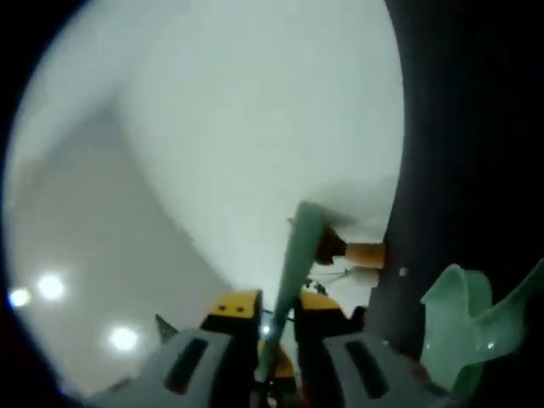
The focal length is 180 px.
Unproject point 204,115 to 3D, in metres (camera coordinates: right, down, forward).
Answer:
(-0.281, -0.340, 0.570)

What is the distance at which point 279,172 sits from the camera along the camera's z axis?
2.032 feet

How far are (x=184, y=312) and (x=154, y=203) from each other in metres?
1.276

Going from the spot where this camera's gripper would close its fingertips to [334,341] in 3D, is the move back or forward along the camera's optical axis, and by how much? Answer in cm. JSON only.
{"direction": "back", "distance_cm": 7.6}

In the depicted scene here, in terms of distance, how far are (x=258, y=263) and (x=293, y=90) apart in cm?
108.5

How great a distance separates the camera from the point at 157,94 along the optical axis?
22.33 inches

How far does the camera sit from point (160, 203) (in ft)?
4.392

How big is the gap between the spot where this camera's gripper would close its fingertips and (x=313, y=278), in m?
0.581

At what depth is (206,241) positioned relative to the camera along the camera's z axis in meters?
1.370

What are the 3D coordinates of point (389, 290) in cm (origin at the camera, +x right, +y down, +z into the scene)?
(27.1, 20.8, 34.2)

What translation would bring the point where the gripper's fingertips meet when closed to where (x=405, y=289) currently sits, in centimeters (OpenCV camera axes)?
(21.2, 9.4, 10.6)

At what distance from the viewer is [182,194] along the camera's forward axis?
1.029 metres

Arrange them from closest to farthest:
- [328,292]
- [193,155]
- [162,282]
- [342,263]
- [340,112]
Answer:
[340,112] < [193,155] < [342,263] < [328,292] < [162,282]

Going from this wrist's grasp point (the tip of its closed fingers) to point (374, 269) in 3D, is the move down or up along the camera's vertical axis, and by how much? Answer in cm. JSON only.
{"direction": "down", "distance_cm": 18.1}

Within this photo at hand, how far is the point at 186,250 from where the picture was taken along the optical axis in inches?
66.80

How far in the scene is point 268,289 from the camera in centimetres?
156.3

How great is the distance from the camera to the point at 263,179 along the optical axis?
0.673m

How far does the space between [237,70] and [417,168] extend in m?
0.535

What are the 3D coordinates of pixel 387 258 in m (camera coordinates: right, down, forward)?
(0.336, 0.166, 0.466)

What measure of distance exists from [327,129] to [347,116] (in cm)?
6.9

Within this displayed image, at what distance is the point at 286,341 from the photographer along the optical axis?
199.4cm

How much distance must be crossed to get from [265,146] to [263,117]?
0.102 m

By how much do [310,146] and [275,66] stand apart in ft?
0.855

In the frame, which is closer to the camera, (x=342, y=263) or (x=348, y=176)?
(x=348, y=176)

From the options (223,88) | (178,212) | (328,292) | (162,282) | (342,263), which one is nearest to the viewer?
(223,88)

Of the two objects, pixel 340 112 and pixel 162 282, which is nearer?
pixel 340 112

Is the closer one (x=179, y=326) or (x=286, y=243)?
(x=286, y=243)
